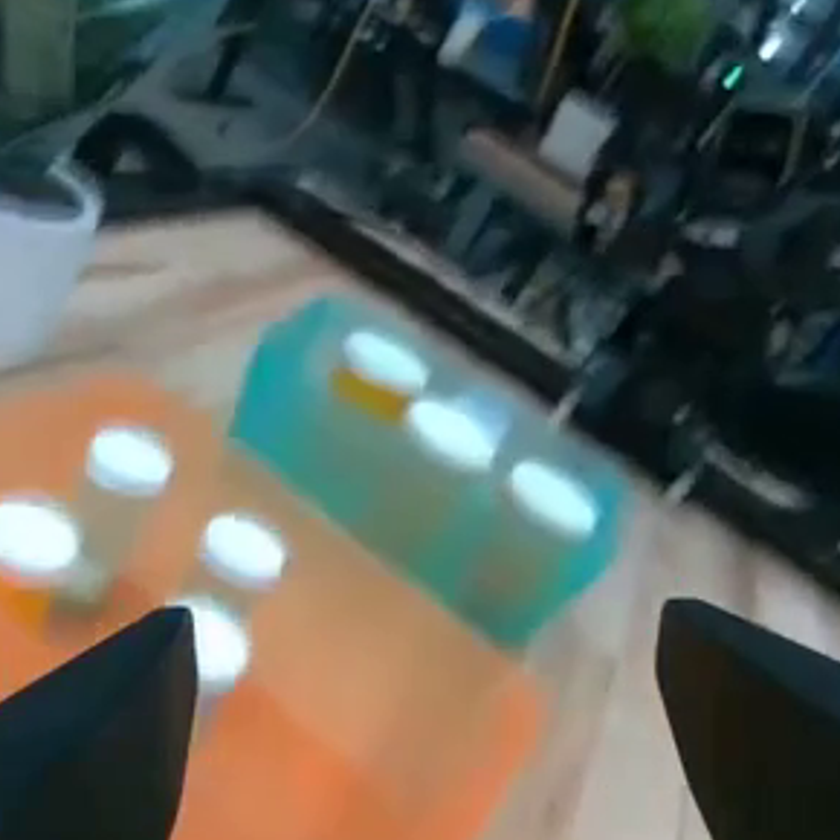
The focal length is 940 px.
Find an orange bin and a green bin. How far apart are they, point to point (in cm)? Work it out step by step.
Orange bin: at (270, 821), depth ≈ 29.4 cm
Green bin: at (433, 502), depth ≈ 41.4 cm
Gap across the image ≈ 11.6 cm
Depth gap = 41.4 − 29.4 = 12.0 cm
Total distance = √(gap across the image² + depth gap²) = √(11.6² + 12.0²) = 16.7 cm
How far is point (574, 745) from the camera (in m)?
0.402
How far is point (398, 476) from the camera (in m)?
0.414
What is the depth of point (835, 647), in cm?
63.1
